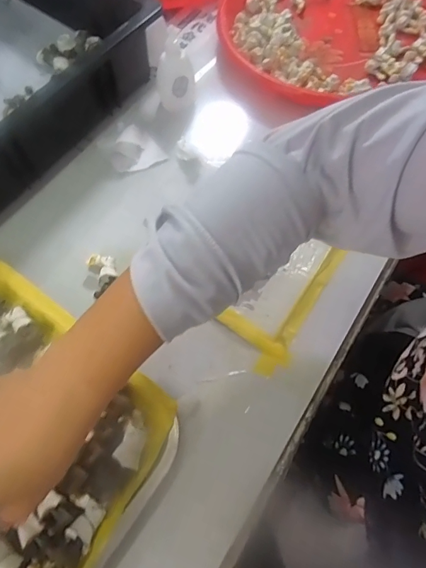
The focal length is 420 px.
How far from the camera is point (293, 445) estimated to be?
34.9cm

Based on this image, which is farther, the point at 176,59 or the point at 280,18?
the point at 280,18

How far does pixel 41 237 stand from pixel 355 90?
391mm

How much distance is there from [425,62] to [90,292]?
47.3 centimetres

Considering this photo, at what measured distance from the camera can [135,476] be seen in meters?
0.319

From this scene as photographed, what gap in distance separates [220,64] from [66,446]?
1.451 feet

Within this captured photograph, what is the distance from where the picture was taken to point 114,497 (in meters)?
0.317

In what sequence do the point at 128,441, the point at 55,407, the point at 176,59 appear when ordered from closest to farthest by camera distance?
the point at 55,407 → the point at 128,441 → the point at 176,59

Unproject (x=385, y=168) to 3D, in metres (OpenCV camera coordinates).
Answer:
(0.094, -0.064, 0.228)

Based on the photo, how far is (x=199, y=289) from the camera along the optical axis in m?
0.242

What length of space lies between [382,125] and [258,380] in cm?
22.4

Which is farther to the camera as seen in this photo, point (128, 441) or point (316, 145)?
point (128, 441)

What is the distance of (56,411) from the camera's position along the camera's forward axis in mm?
231

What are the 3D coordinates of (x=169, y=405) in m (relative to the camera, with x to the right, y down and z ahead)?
(-0.033, 0.089, 0.325)

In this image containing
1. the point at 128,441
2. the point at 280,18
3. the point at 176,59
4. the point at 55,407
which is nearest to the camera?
the point at 55,407

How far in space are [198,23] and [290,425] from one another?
514 millimetres

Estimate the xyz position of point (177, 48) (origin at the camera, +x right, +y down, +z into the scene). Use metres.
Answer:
(-0.038, -0.252, 0.423)

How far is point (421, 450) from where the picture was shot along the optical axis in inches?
11.78

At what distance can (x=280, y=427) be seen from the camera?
0.358 meters

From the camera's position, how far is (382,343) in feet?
1.527

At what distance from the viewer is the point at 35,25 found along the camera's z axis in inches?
20.66

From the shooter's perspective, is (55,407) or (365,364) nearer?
(55,407)

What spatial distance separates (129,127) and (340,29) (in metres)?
0.317
